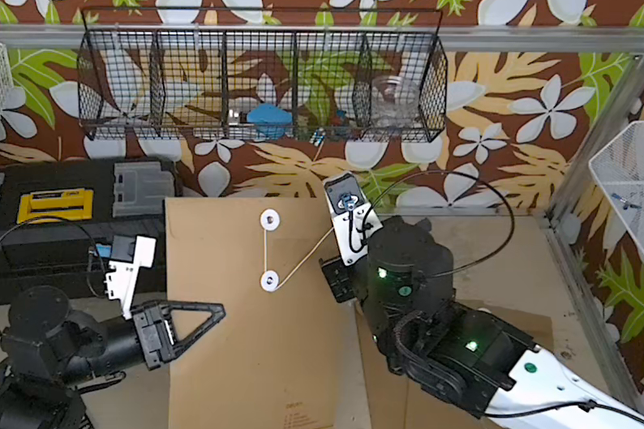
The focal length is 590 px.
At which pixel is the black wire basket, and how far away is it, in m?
(228, 75), 0.991 m
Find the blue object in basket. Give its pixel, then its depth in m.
(272, 120), 0.961 m
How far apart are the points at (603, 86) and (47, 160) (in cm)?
103.1
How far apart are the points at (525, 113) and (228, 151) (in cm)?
55.0
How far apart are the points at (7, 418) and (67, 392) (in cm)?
5.9
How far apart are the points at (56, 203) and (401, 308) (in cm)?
68.5
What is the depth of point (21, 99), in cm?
106.6
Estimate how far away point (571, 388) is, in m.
0.480
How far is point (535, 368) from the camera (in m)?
0.491
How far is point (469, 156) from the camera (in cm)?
116.3
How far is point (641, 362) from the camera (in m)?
1.009
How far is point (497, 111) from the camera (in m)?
1.082
